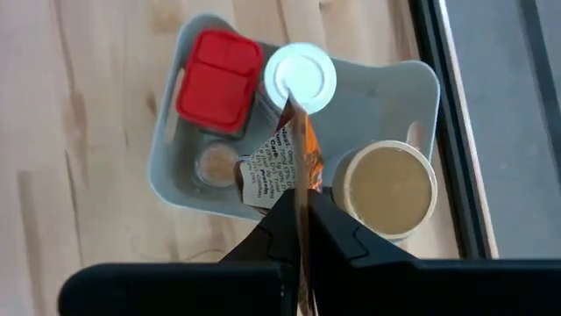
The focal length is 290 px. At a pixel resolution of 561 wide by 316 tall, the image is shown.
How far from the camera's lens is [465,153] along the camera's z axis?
282 millimetres

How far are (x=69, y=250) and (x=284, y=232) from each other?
0.276 m

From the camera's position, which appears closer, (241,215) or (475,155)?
(241,215)

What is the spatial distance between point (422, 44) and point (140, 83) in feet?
0.941

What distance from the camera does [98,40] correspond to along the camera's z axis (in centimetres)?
27.2

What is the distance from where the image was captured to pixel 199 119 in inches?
7.58

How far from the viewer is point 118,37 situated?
0.900 ft

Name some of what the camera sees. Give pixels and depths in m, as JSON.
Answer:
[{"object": "red box", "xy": [219, 81], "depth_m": 0.193}, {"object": "food packet", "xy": [273, 171], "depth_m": 0.121}, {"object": "white-lidded jar", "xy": [301, 78], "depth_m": 0.174}, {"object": "tan-lidded cup", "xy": [388, 186], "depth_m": 0.169}]

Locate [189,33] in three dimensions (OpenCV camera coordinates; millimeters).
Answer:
(-64, -88, 204)

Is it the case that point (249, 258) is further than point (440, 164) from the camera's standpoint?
No

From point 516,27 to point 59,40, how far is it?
1.439m

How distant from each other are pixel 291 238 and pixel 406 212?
0.408 feet

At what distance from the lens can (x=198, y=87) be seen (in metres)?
0.191

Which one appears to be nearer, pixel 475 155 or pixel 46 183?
pixel 46 183

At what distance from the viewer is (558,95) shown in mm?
1054

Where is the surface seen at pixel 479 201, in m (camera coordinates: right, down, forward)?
(0.199, 0.045, 0.279)

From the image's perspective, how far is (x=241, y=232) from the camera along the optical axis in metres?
0.273

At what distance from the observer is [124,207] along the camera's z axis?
264 millimetres
